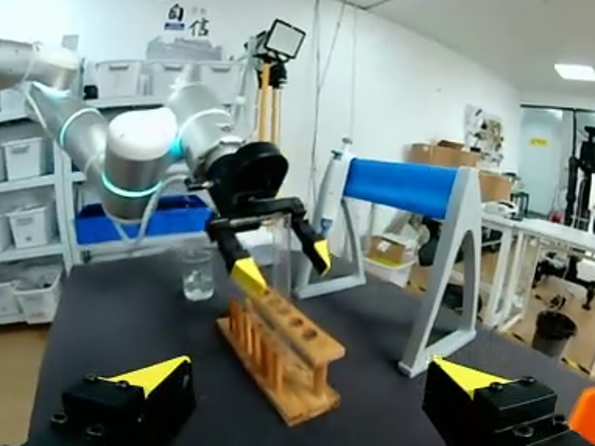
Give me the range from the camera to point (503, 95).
447.0 centimetres

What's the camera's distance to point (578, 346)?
146.7 centimetres

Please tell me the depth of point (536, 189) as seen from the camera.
467.2 centimetres

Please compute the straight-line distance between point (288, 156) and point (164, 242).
126.5 centimetres

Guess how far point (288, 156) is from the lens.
281.2 centimetres

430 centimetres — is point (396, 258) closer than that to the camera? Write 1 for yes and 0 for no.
1

